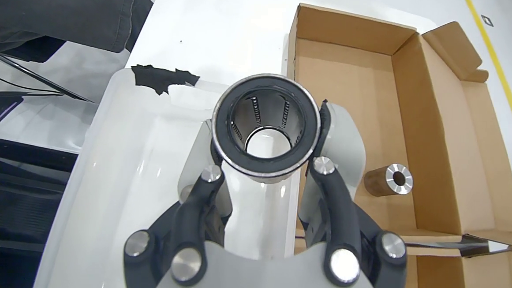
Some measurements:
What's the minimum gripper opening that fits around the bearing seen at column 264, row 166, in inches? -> 2.2 inches
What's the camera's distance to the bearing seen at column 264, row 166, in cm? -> 10.3 centimeters
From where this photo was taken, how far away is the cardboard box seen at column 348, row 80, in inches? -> 14.3 inches
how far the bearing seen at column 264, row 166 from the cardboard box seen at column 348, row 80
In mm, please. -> 307 millimeters
